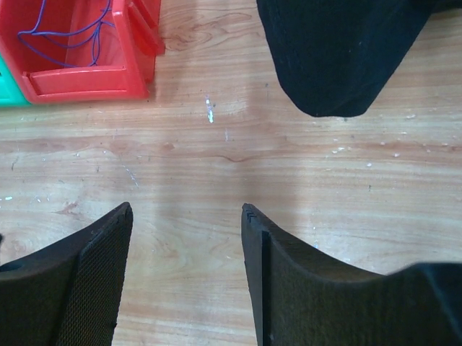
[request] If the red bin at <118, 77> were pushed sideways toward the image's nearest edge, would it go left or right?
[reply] left
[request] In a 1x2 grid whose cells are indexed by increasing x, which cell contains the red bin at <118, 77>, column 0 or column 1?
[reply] column 0
